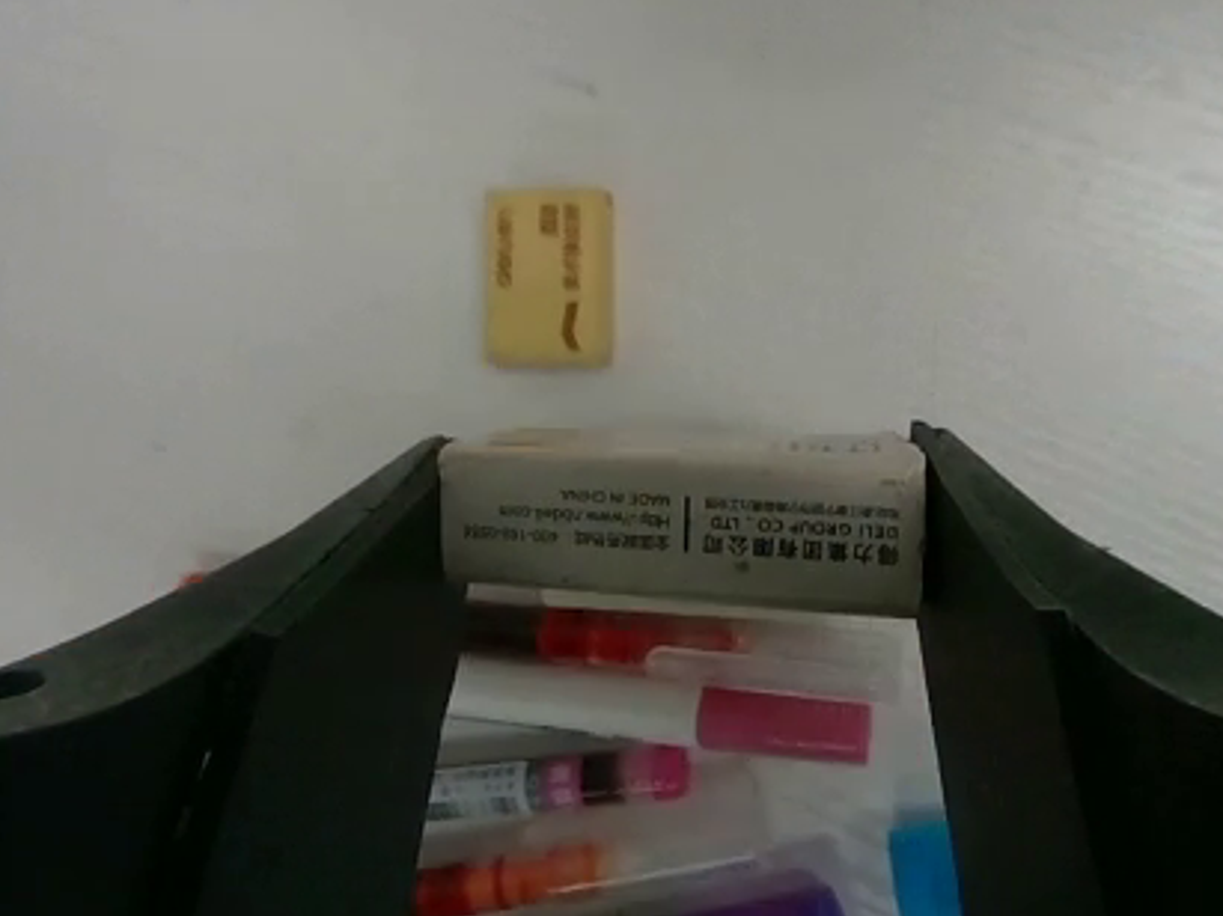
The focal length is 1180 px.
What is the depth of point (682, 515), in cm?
12.9
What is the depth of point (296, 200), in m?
0.235
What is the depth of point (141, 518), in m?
0.238
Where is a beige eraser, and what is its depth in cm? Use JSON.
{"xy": [551, 281], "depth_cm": 21.1}
